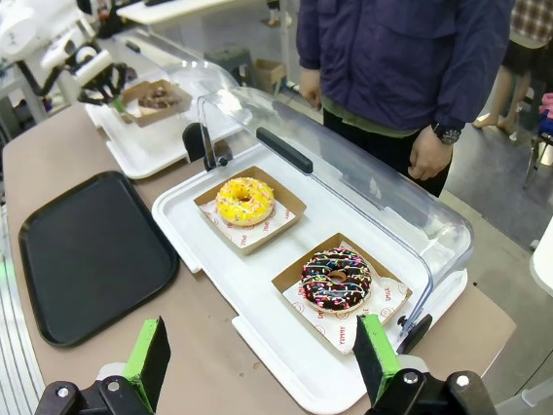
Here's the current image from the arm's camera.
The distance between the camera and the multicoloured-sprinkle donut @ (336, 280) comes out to 465 mm.
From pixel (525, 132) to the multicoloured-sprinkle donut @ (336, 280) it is 2152 mm.
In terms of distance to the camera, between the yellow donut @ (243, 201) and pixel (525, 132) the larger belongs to pixel (525, 132).
